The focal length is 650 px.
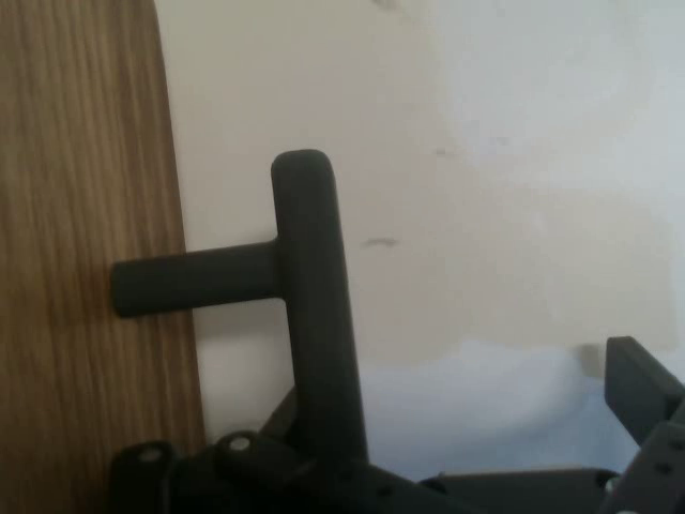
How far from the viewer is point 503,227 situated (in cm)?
21.5

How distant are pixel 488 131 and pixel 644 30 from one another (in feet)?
0.191

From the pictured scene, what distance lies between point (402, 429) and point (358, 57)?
5.01 inches

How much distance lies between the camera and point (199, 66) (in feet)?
0.743

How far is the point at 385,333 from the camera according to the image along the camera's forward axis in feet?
0.717

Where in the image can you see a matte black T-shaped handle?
[306, 288]

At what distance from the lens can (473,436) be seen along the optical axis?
0.214 metres

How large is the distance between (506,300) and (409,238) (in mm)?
38

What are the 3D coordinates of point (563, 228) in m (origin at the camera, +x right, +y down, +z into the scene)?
(0.072, -0.009, 0.212)

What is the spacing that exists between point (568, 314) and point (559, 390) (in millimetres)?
25

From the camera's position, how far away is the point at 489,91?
21.6cm

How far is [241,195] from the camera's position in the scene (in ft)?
0.735

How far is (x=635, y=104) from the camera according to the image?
0.691 feet

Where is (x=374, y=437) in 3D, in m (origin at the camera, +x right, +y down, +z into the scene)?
(0.010, 0.061, 0.218)

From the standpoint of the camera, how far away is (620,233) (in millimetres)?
210
